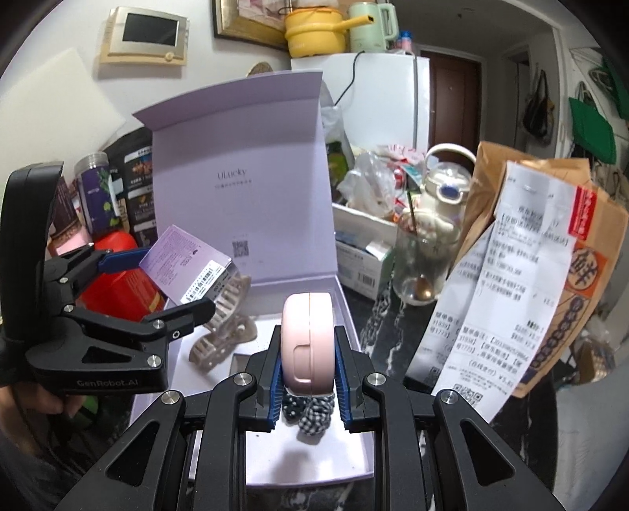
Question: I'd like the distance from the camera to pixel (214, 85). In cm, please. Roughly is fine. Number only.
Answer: 19

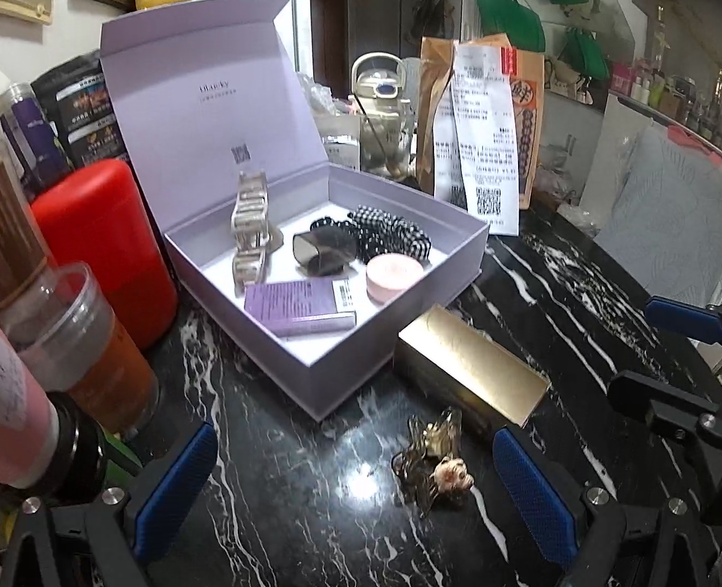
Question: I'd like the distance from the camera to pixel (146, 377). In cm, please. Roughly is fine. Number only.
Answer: 20

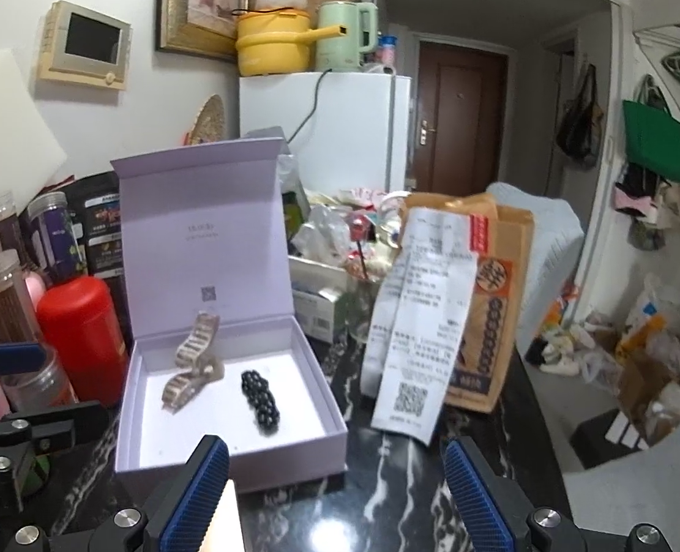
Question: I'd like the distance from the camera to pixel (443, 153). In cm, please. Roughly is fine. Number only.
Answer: 374

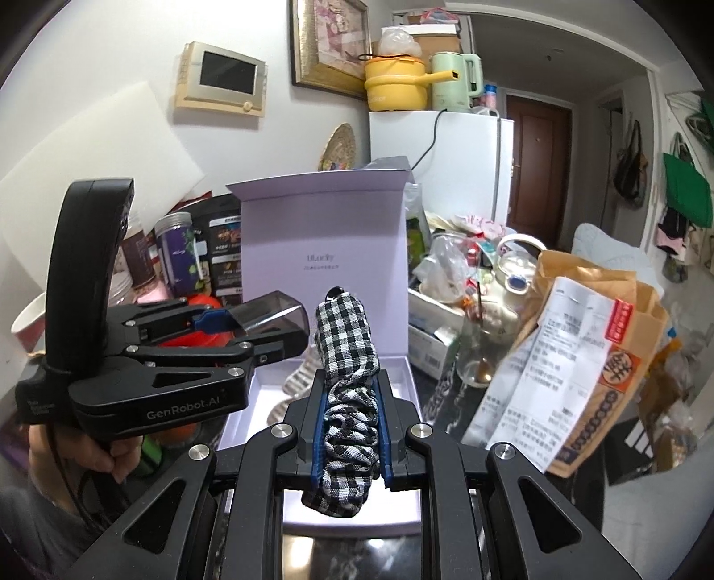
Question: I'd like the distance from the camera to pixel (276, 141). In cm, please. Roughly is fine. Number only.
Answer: 60

